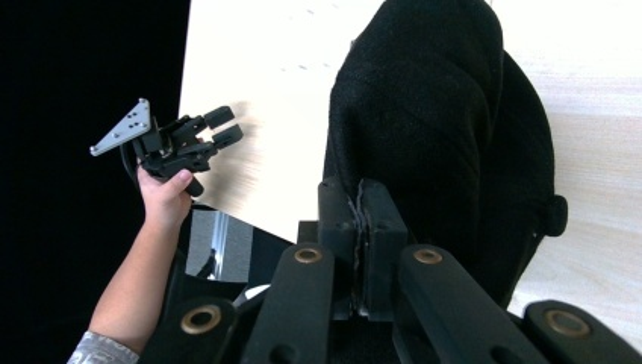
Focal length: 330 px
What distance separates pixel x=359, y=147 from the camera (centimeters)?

Pixel x=359, y=147 is at a depth of 11.7 centimeters.

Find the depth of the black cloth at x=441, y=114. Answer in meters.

The depth of the black cloth at x=441, y=114 is 0.113 meters.

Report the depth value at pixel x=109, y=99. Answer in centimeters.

From where the picture was taken, pixel x=109, y=99 is about 95.5 centimeters away.

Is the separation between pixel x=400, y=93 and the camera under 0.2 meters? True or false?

True

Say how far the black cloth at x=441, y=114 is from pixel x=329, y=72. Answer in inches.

The distance from the black cloth at x=441, y=114 to pixel x=329, y=72 is 12.9 inches.

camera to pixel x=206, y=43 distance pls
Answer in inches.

Pixel x=206, y=43 sits 23.2 inches from the camera.

